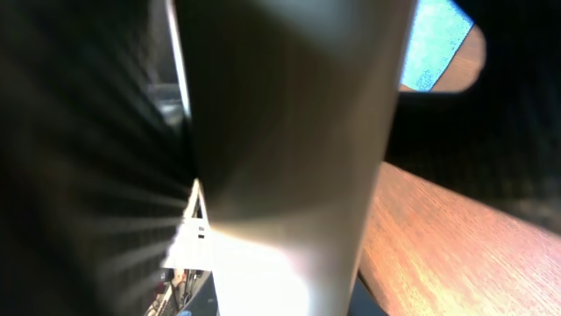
Prompt: Of point (x=394, y=248) and point (x=511, y=226), which sits deeper in the scene?
Response: point (x=394, y=248)

Prompt: Between point (x=429, y=252) and point (x=428, y=41), which is further from where the shot was taken?
Response: point (x=428, y=41)

Prompt: Guess how far point (x=432, y=46) is from the lens. Use inches.
Response: 15.7

Prompt: Please give distance of point (x=435, y=237) from point (x=511, y=226). Use inches.
Response: 3.0

